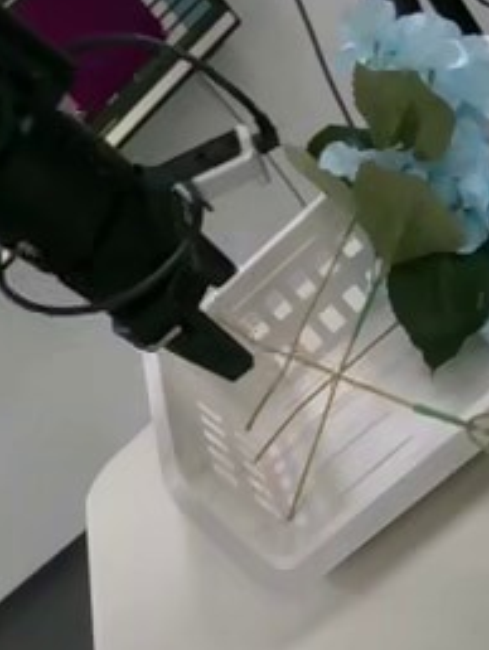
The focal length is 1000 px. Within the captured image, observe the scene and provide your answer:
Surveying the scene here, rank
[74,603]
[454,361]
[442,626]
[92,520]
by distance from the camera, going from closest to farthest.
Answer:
[442,626] < [454,361] < [92,520] < [74,603]

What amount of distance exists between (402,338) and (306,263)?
0.101m

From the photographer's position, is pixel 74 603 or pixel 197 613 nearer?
pixel 197 613

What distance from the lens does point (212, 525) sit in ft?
1.968

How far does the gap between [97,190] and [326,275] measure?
28.9 cm

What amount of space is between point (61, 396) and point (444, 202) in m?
1.982

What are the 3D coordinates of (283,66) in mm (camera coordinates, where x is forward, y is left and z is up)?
(2338, -88, 592)

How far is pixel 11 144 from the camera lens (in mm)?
528

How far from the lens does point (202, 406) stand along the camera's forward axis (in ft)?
2.507

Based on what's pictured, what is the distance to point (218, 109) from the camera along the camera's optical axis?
91.01 inches

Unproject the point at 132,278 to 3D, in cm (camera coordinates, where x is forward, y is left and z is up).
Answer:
(57.7, 6.5, 2.6)

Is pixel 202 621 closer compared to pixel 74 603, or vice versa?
pixel 202 621

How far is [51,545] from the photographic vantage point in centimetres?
272.1

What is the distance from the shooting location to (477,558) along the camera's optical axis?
555 mm

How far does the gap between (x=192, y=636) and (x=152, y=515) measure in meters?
0.189

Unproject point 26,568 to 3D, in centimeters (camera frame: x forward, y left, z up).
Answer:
(273.4, 61.5, -68.8)

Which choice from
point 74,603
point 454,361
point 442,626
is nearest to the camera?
point 442,626

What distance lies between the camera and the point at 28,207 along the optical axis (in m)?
0.544

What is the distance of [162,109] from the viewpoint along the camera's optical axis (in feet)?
7.488

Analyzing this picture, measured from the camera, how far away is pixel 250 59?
232.1 cm

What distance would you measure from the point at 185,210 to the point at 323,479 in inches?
8.77

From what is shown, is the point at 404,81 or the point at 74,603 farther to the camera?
the point at 74,603

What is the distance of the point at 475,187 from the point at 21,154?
0.985ft
